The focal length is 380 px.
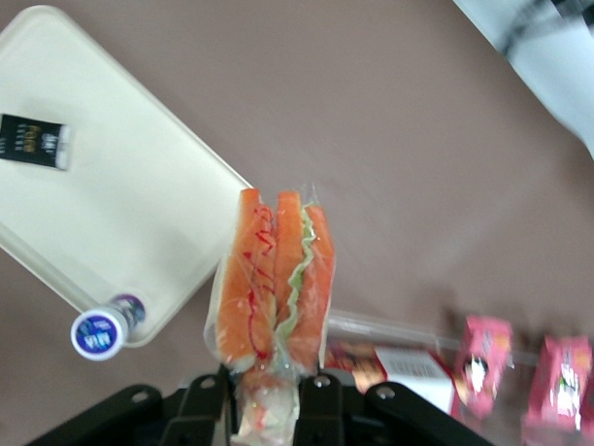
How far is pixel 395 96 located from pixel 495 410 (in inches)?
18.33

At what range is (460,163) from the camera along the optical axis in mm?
512

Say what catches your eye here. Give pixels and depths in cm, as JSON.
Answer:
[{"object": "sandwich", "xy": [276, 278], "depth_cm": 14.4}]

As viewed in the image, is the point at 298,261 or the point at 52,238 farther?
the point at 52,238

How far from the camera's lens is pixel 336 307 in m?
0.511

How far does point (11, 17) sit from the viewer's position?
465mm

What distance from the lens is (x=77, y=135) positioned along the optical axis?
18.74 inches

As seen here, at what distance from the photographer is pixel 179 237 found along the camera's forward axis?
19.29 inches

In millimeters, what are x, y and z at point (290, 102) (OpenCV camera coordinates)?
(-8, -159, 493)

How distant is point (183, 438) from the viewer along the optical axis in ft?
0.259

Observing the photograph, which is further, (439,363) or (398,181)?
(398,181)

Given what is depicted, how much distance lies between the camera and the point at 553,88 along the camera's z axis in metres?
0.495

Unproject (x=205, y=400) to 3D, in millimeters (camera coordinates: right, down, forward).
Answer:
(-25, 48, 101)

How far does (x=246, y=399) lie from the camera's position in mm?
122

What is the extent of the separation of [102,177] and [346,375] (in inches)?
17.67

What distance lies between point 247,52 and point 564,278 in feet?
1.787

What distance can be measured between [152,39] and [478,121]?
17.59 inches
